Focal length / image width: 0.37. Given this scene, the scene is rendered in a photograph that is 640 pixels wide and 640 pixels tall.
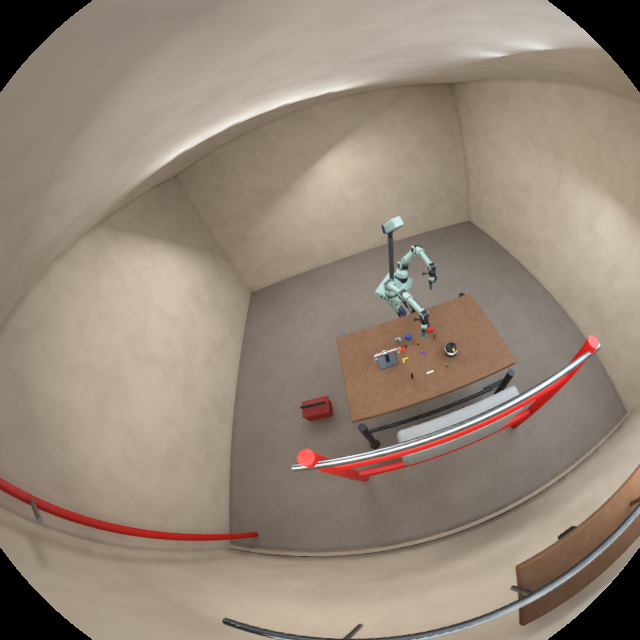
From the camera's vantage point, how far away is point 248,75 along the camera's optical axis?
0.620 m

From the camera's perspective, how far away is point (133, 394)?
1.686 m

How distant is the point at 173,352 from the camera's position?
95.49 inches

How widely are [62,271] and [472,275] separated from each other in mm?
5171

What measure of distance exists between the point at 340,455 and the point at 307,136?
4.495m

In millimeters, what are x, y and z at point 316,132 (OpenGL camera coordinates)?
(-56, 2993, -2951)

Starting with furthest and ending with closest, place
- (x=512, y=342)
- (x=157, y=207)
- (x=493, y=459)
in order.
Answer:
(x=157, y=207) → (x=512, y=342) → (x=493, y=459)

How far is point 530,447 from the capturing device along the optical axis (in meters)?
1.488

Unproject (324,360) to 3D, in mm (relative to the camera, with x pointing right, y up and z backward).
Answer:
(62, -560, -3241)

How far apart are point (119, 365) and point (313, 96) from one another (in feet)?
11.469

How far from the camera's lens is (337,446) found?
93.73 inches

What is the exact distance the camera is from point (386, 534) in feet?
5.085

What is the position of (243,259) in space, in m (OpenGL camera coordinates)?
(-1.549, 1.225, -4.517)

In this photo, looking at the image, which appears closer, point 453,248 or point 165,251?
point 165,251

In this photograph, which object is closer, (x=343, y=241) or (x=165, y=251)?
(x=165, y=251)

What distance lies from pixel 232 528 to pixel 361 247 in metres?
5.177

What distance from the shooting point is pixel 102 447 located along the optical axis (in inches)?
44.81

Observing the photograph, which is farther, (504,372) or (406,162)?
(406,162)

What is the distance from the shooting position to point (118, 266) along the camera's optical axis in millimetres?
1851

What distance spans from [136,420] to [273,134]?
165.95 inches

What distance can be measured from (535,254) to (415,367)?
9.881ft

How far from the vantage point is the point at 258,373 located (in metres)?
3.499

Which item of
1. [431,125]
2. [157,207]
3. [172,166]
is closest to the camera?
[172,166]
